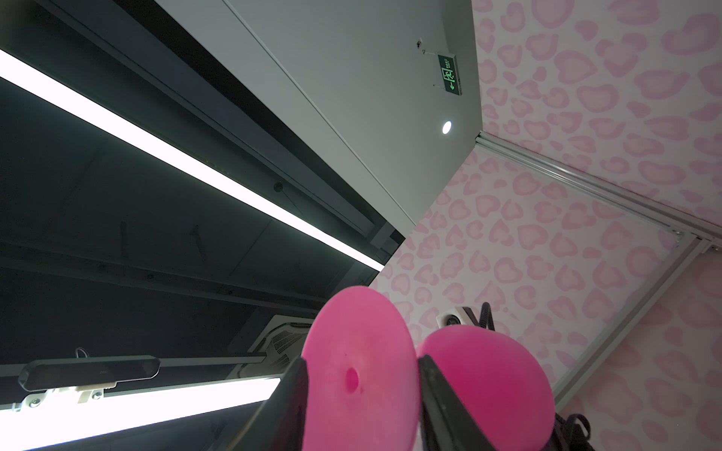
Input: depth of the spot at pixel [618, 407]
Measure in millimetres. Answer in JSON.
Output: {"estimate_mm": 541}
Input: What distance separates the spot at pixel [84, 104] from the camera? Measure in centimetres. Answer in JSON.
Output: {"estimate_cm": 101.3}
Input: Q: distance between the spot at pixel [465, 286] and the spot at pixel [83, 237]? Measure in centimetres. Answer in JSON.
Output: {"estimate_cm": 265.3}
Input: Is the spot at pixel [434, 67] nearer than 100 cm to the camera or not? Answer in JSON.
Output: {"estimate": false}
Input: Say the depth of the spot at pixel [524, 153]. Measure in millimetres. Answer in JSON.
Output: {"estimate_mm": 770}
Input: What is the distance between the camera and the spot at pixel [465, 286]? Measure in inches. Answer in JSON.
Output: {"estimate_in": 30.2}
